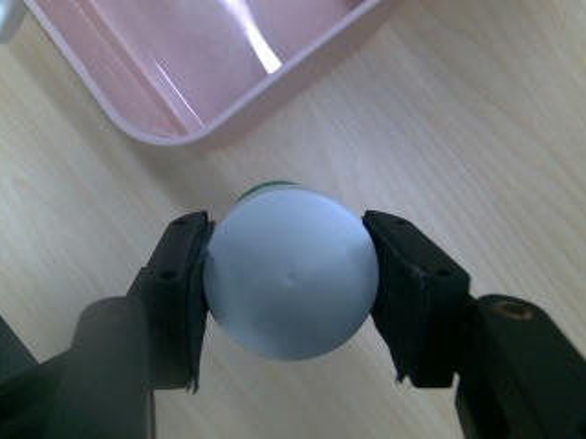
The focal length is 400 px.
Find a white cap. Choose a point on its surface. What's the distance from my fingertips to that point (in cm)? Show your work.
Where the fingertips would meet: at (281, 242), depth ≈ 11.2 cm
White cap: at (290, 275), depth ≈ 8.7 cm
Forward = object depth - fingertip depth = 8.7 - 11.2 = -2.5 cm
Right of the fingertips ≈ 0.0 cm
Down from the fingertips ≈ 0.6 cm
Total distance = sqrt(forward^2 + right^2 + down^2) = sqrt((-2.5)^2 + 0.0^2 + 0.6^2) = 2.6 cm
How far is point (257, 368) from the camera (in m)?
0.284
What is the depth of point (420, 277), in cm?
7.3
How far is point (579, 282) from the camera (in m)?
0.270
